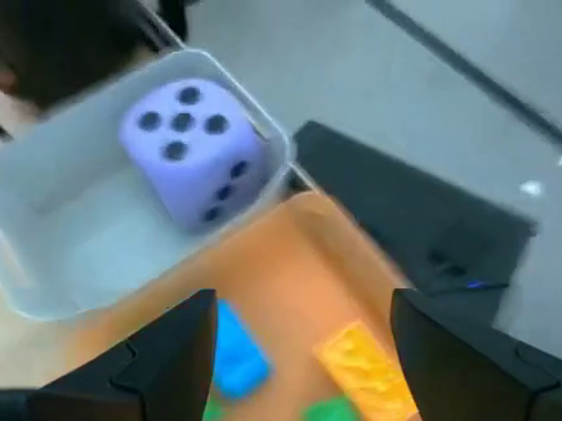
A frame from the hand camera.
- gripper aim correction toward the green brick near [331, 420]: right: 0.03 m / down: 0.14 m
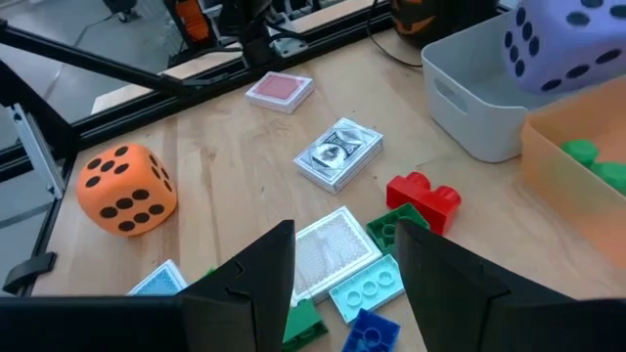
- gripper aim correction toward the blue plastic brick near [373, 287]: right: 0.04 m / down: 0.12 m
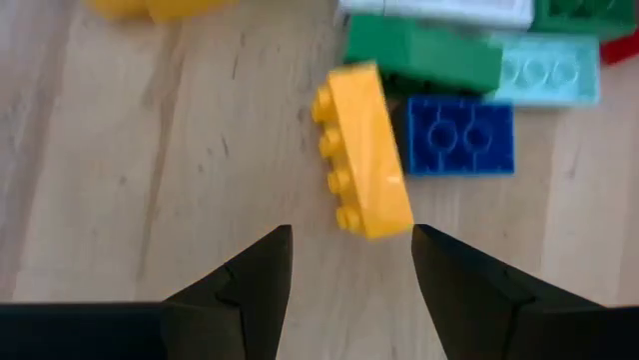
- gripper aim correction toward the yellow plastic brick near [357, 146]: right: 0.00 m / up: 0.03 m
